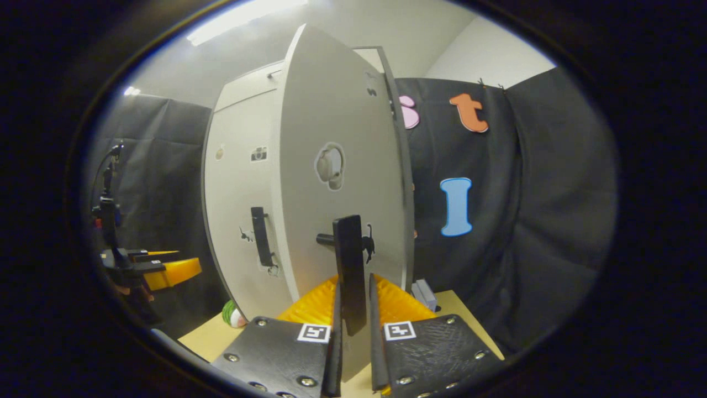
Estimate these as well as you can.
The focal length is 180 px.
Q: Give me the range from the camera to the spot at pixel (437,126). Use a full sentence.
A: The spot at pixel (437,126) is at a depth of 60.8 cm.
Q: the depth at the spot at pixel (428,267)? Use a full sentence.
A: The photo places the spot at pixel (428,267) at a depth of 71.7 cm.
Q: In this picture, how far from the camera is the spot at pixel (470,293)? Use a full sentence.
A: The spot at pixel (470,293) is at a depth of 68.2 cm.
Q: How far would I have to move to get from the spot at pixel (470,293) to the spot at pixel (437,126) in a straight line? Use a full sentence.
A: The spot at pixel (470,293) and the spot at pixel (437,126) are 95.0 cm apart.
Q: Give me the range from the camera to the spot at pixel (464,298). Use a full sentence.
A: Looking through the camera, the spot at pixel (464,298) is about 69.3 cm away.
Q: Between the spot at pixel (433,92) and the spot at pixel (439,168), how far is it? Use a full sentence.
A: The segment joining the spot at pixel (439,168) and the spot at pixel (433,92) has a length of 39.8 cm.
